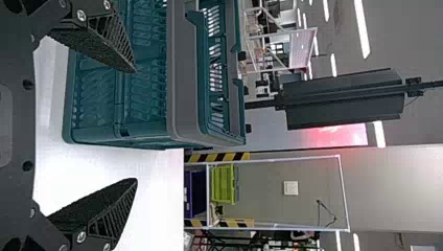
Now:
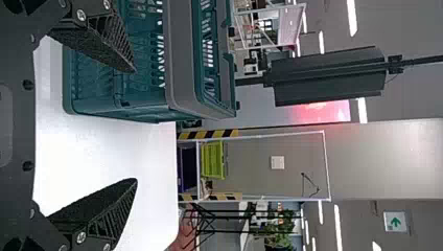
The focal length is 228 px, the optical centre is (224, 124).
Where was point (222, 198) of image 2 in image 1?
[232, 224]
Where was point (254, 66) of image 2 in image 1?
[266, 88]
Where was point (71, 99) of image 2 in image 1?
[71, 129]
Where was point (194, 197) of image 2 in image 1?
[204, 222]
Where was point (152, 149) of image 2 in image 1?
[156, 177]
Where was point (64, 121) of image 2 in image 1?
[64, 150]
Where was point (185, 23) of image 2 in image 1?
[189, 50]
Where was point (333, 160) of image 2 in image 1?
[351, 187]
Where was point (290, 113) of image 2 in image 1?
[303, 136]
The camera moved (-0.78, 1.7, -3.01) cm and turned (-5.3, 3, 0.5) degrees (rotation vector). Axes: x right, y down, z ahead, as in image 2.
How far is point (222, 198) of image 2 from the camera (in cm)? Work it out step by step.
Match in image 1: (232, 224)
Lens distortion: small
With the camera's turn undone = (232, 224) rotated by (5.3, -3, -0.5) degrees = (221, 200)
Shift in y = 200 - 198 = 2 px, too small to triangulate
Depth by eye: about 216.9 cm
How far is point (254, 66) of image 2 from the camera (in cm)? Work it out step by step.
Match in image 1: (266, 88)
Lens distortion: small
With the camera's turn undone = (266, 88) rotated by (5.3, -3, -0.5) degrees = (254, 66)
Shift in x = 254 - 254 = 0 px, too small to triangulate
Depth by eye: about 447.8 cm
